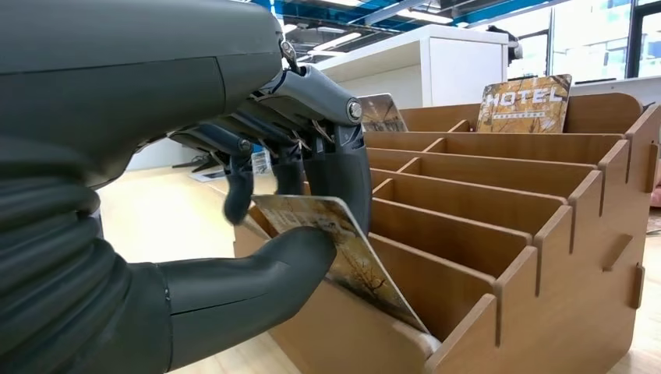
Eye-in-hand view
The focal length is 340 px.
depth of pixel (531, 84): 7 in
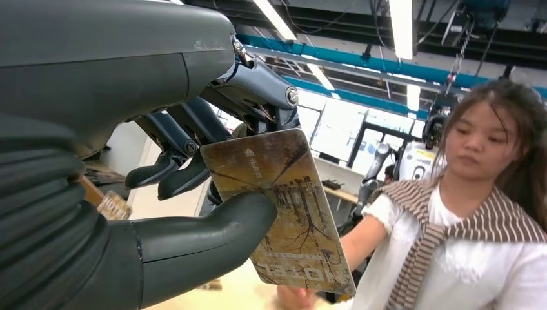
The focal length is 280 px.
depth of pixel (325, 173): 109 in
